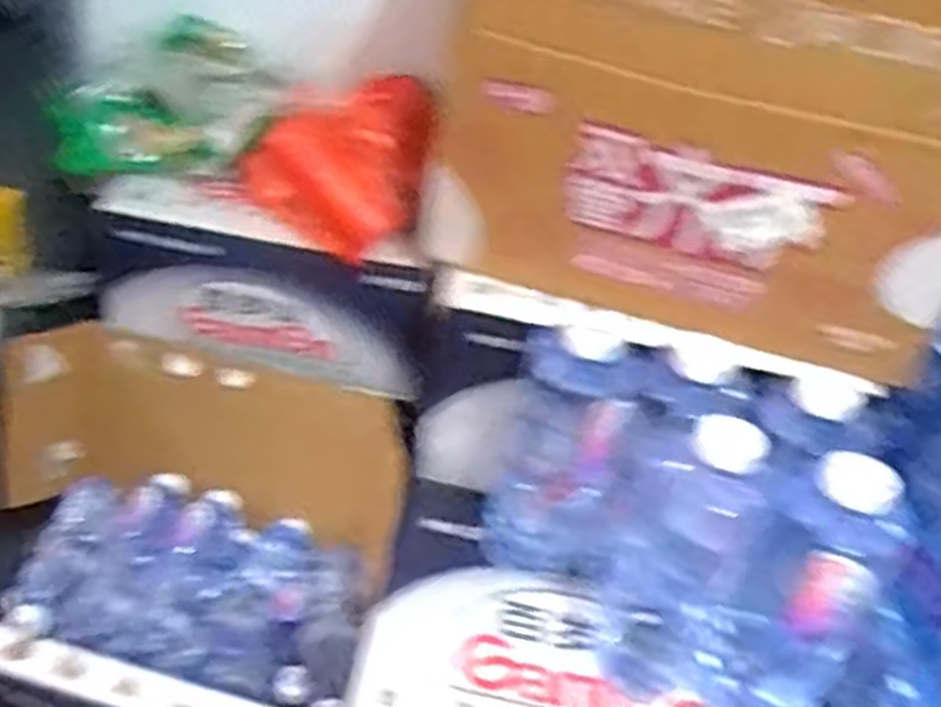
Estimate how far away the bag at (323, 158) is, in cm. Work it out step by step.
Endpoints: (237, 168), (424, 168)
Real size ≈ 18.0 cm
Size in the image = 424 − 237 = 187 px
Focal length ≈ 980 px
Distance = focal length × real size / size in the image = 980 × 18.0 / 187 = 94.3 cm
